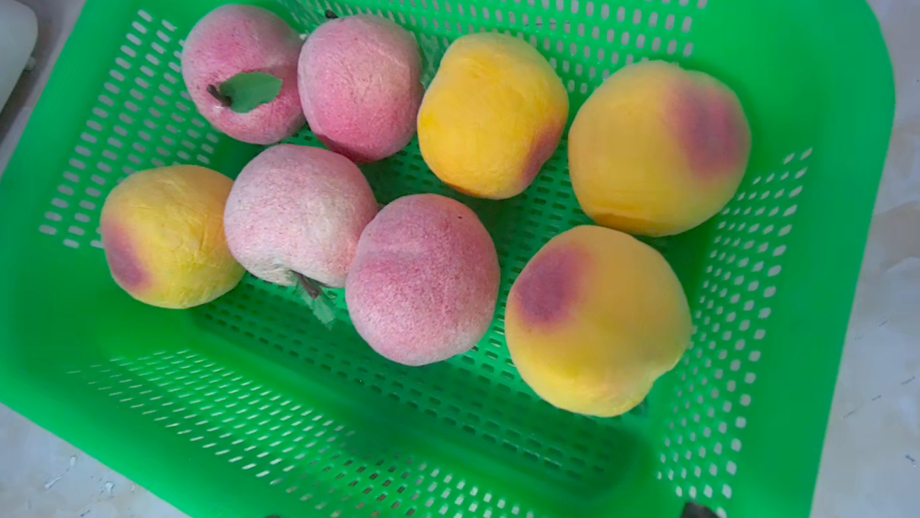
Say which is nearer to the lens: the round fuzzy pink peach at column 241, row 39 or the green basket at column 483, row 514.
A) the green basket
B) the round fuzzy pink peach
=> A
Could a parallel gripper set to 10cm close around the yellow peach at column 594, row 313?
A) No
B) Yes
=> B
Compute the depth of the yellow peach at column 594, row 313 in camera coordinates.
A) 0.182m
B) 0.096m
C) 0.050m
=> A
